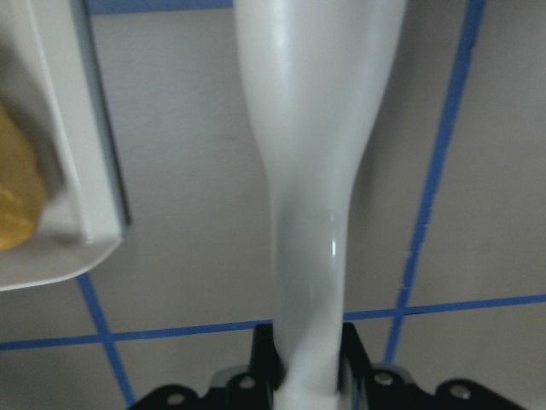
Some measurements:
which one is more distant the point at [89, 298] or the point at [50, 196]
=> the point at [89, 298]
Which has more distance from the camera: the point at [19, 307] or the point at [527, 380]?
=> the point at [527, 380]
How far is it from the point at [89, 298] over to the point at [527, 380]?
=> 0.433 metres
